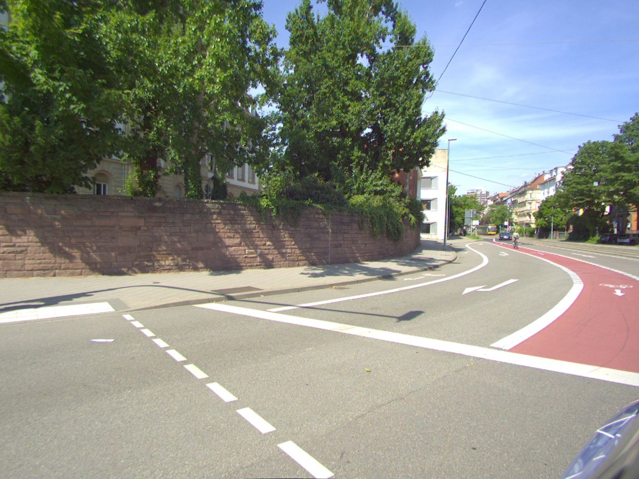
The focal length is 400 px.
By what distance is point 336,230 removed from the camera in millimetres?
17337

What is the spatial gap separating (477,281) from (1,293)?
13.0m

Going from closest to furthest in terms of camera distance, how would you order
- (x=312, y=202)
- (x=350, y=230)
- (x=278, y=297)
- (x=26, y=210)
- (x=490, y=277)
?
(x=278, y=297) → (x=26, y=210) → (x=490, y=277) → (x=312, y=202) → (x=350, y=230)

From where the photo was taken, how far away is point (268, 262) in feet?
48.6

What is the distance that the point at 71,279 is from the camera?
10550 millimetres

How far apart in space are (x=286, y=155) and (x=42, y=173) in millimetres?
21661

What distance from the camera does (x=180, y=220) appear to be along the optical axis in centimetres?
1265

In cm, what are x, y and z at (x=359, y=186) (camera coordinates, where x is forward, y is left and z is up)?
(2750, -271, 350)

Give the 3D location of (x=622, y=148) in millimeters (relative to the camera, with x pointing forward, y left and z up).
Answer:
(49862, -35999, 10477)

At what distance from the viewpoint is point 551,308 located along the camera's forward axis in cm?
851

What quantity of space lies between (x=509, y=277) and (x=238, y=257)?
9716mm

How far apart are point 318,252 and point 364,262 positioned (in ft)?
8.84

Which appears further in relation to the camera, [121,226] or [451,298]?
[121,226]

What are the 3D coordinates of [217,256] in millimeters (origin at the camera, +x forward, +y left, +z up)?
(13470, 3541, -580)

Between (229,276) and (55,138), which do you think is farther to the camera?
(229,276)

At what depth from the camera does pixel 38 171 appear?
1022 cm

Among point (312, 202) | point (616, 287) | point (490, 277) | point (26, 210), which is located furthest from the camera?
point (312, 202)

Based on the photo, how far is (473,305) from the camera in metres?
8.70

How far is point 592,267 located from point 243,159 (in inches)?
634

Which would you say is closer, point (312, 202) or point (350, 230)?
point (312, 202)

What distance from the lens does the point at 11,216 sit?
34.2ft

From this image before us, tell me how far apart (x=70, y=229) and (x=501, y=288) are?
12.5 m

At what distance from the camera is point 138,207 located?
39.2 ft
